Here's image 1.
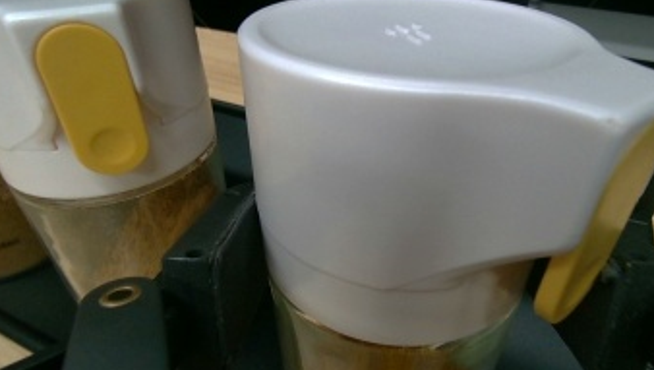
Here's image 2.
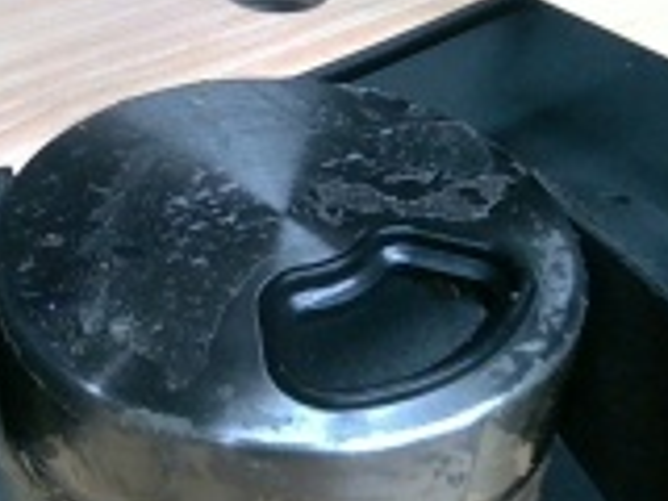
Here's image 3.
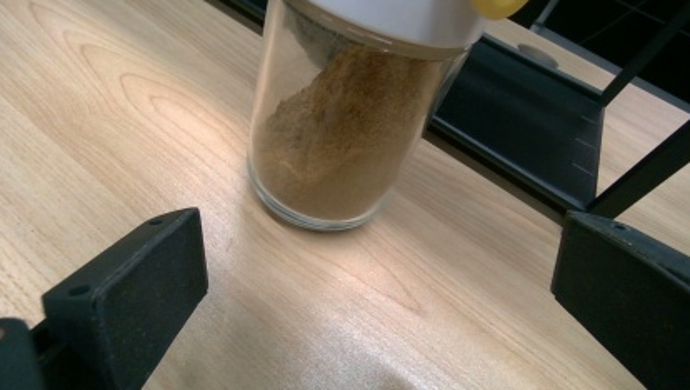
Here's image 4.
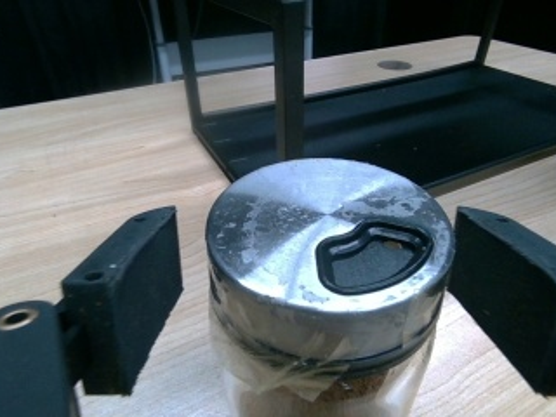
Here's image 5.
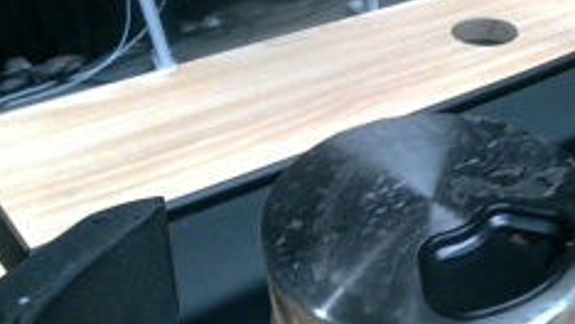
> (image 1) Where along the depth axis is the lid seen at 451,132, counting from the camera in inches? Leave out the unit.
1.7
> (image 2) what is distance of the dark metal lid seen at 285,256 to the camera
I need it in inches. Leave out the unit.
3.0
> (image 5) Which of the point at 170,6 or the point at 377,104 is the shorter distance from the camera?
point at 377,104
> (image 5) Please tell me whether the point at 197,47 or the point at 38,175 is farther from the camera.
point at 197,47
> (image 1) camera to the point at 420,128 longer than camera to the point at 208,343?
no
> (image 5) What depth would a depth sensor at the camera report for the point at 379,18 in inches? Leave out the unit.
16.7
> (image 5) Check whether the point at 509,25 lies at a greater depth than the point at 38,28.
no
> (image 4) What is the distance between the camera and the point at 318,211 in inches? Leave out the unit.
3.5
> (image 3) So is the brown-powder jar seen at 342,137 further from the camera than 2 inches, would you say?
yes
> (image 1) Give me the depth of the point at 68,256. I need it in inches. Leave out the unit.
4.6
